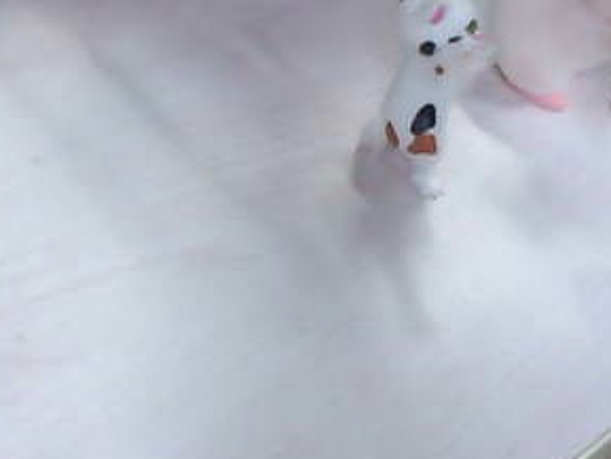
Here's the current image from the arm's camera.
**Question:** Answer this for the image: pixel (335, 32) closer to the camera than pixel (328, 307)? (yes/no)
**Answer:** no

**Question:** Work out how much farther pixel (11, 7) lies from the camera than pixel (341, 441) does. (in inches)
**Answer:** around 3.4 in

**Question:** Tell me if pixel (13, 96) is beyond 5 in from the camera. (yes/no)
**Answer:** yes

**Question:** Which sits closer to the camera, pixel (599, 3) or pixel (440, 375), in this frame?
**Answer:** pixel (440, 375)

